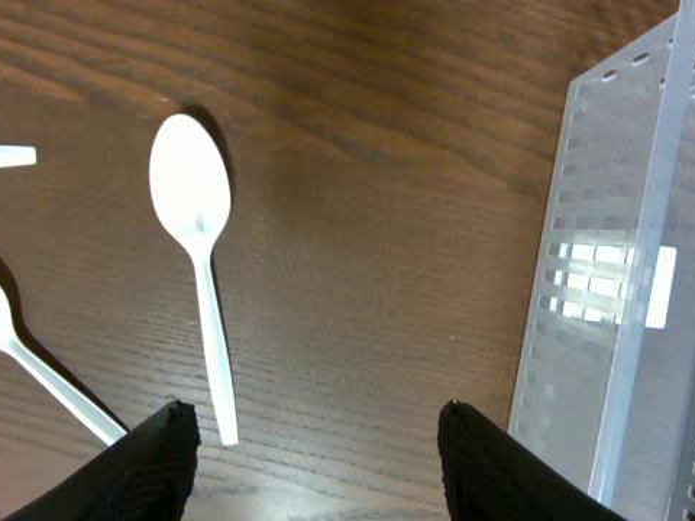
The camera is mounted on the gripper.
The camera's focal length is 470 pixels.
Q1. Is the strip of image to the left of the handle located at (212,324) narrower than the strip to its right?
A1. yes

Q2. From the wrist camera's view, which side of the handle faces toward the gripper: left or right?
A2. right

